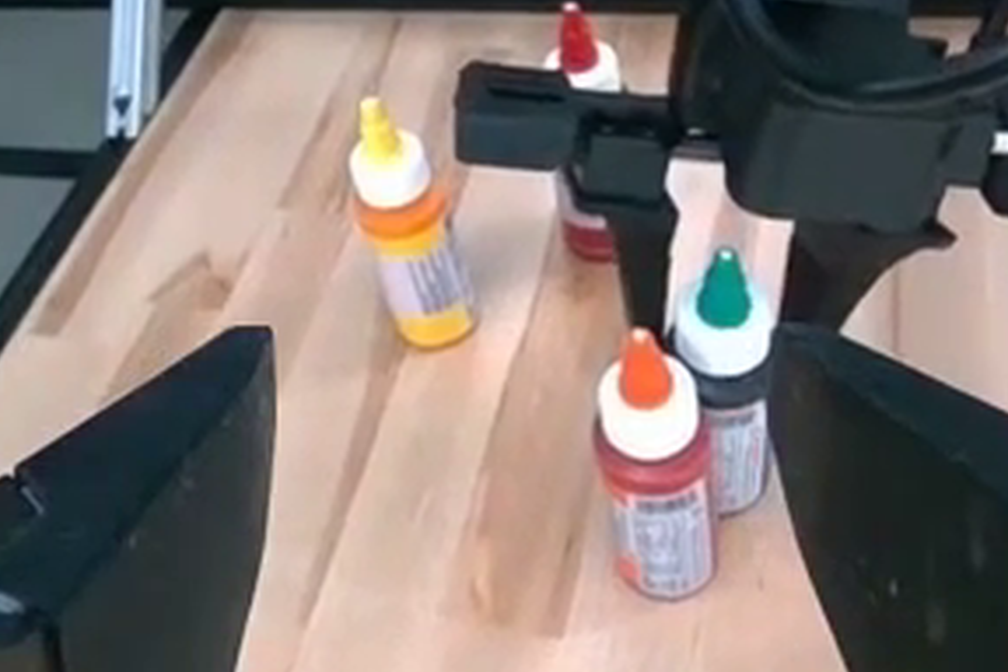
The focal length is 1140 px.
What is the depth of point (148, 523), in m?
0.071
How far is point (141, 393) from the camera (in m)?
0.089
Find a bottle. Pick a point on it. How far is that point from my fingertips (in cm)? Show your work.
Where the fingertips would meet: at (550, 385), depth ≈ 10.9 cm
Bottle: at (400, 211), depth ≈ 41.4 cm
Forward = object depth - fingertip depth = 41.4 - 10.9 = 30.5 cm
Right of the fingertips ≈ -2.5 cm
Down from the fingertips ≈ -1.1 cm
Distance = sqrt(forward^2 + right^2 + down^2) = sqrt(30.5^2 + (-2.5)^2 + (-1.1)^2) = 30.6 cm
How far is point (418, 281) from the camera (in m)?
0.438
